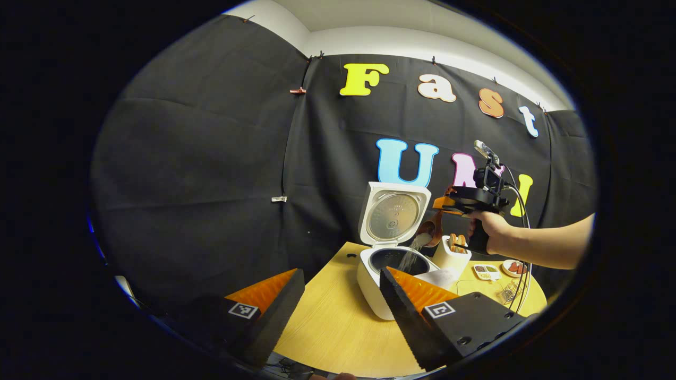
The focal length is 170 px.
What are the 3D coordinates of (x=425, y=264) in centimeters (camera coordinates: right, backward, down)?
(28.7, -45.3, 27.3)

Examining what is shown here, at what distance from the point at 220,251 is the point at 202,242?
0.351ft

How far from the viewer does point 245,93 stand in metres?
0.561

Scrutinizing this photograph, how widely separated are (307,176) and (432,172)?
0.693 metres

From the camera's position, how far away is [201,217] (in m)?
0.491

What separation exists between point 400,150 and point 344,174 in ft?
1.094

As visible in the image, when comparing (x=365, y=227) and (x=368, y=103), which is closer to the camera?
(x=365, y=227)

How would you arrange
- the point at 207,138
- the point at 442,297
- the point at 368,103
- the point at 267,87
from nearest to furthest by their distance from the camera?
the point at 442,297 → the point at 207,138 → the point at 267,87 → the point at 368,103

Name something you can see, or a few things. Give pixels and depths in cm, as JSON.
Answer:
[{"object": "open rice cooker", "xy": [389, 260], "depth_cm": 56.1}]

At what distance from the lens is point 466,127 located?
0.683 m

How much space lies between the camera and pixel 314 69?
0.882 metres

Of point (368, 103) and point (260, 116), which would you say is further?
point (368, 103)

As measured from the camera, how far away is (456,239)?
0.530 m

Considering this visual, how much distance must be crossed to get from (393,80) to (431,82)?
0.803 ft

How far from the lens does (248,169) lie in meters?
0.697

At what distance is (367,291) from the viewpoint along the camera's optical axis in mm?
413

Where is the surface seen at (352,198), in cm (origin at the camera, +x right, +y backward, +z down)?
(8.0, -91.0, 5.4)

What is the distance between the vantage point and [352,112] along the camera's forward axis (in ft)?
2.843
